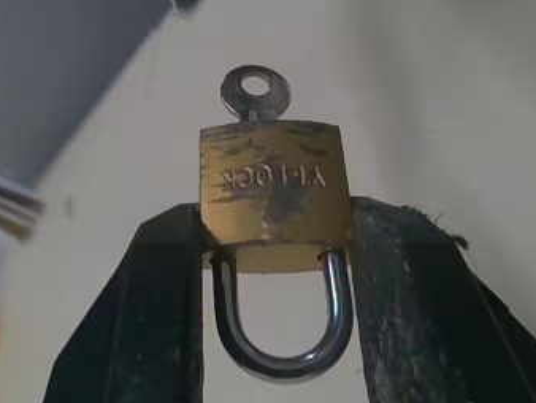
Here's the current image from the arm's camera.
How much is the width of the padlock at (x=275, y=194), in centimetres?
About 2 cm.
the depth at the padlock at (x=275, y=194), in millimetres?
Maybe 94 mm.
